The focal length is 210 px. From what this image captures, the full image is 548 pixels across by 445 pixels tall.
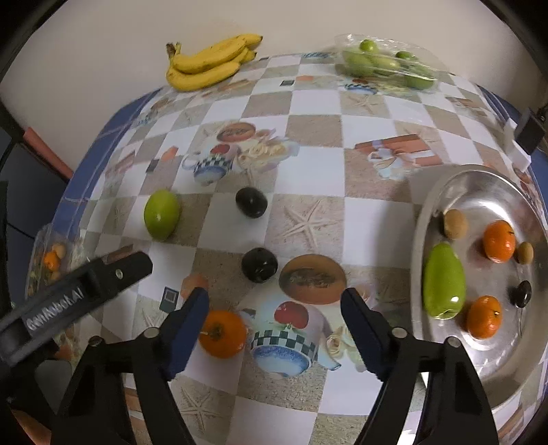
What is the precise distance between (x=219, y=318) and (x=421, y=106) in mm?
359

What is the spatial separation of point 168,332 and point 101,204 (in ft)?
1.125

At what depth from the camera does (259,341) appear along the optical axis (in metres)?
0.150

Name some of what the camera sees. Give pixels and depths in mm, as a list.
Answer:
- metal tray (425, 219): 124 mm
- bananas (212, 62): 292 mm

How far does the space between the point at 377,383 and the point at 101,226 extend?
400 mm

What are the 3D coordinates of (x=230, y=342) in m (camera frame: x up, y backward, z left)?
(-0.074, -0.129, 0.029)

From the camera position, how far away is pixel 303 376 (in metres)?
0.132

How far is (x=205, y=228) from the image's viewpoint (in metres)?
0.201

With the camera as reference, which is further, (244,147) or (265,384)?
(244,147)

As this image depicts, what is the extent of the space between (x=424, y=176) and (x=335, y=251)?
129mm

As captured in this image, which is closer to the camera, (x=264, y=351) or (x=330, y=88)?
(x=264, y=351)

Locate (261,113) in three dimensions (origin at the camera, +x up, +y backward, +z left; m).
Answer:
(0.165, -0.250, 0.016)

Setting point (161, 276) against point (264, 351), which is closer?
point (264, 351)

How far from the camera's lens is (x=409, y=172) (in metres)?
0.174

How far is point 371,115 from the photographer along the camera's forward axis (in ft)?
0.694

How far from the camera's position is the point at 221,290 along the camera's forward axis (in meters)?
0.173

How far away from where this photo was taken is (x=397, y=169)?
0.178m

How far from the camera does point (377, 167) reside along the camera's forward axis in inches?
7.22
